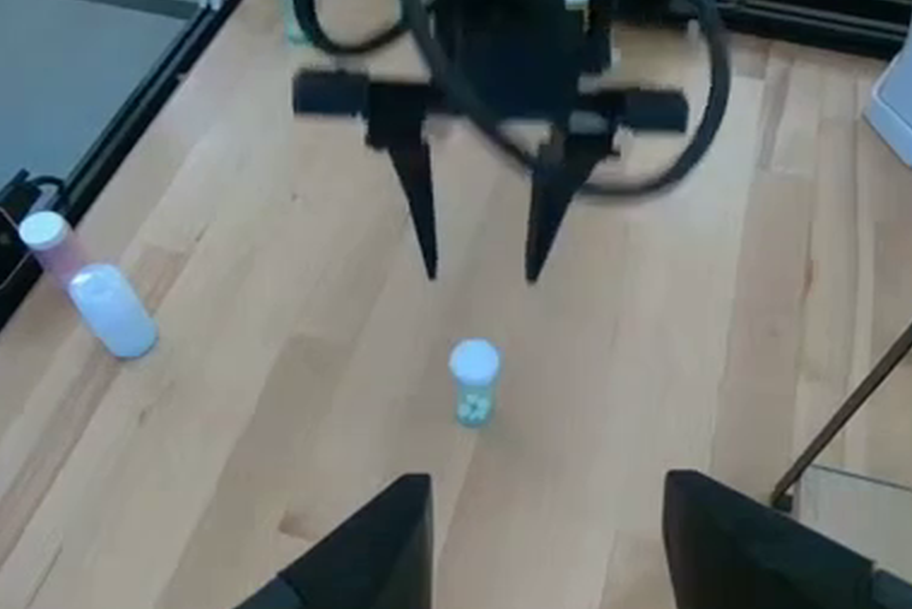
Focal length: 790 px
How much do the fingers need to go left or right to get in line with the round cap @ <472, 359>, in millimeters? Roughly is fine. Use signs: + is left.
17
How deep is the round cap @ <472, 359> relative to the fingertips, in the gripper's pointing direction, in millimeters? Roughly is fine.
326
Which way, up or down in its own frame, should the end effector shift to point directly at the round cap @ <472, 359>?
down
